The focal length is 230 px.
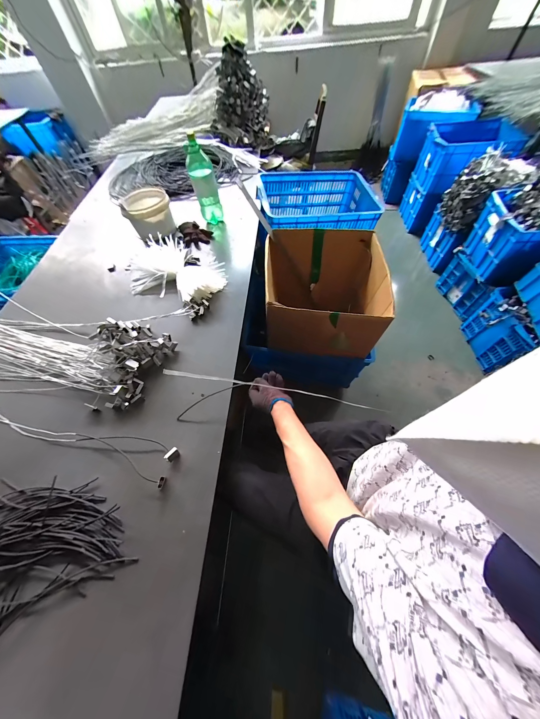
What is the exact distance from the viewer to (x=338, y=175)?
140.9 cm

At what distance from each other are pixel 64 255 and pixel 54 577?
1.26 metres

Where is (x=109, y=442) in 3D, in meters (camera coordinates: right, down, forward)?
(-0.443, 0.230, 0.639)

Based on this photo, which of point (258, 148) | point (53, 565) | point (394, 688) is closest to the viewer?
point (394, 688)

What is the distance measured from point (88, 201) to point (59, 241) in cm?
49.6

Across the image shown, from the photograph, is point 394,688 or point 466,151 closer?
point 394,688

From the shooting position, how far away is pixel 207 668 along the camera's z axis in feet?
3.09

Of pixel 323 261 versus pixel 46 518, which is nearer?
pixel 46 518

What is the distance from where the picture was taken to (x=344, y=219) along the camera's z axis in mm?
1172

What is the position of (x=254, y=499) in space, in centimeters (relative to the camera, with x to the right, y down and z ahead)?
(-4.3, 37.6, 62.1)

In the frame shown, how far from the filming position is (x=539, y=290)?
1252 millimetres

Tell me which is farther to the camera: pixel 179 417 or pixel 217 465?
pixel 179 417

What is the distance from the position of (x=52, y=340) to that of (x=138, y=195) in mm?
775

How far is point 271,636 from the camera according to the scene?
1.11m

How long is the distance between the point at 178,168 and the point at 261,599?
8.403ft

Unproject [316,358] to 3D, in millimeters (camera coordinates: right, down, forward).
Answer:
(228, -6, 1132)

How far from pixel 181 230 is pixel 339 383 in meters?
1.20

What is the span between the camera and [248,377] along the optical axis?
1299 millimetres

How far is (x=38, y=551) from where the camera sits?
52.5cm

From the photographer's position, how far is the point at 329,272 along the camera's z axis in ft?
3.99

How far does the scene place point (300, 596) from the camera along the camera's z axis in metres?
1.29

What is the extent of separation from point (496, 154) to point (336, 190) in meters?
1.25

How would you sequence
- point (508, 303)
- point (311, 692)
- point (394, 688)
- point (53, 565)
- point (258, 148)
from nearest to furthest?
point (394, 688) < point (53, 565) < point (311, 692) < point (508, 303) < point (258, 148)
